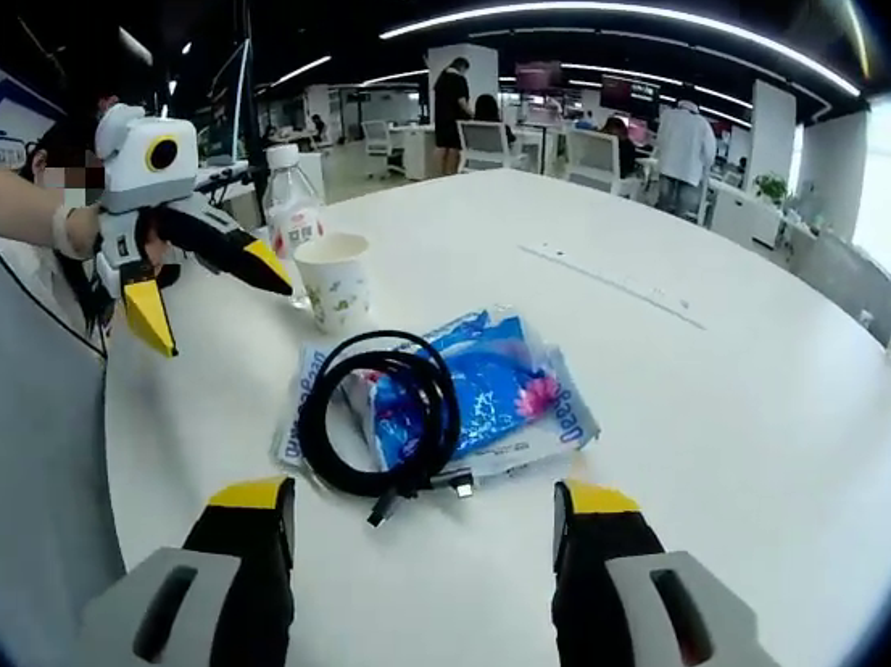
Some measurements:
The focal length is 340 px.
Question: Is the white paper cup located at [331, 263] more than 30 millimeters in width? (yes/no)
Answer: Yes.

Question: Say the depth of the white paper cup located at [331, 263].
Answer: 271 millimeters.

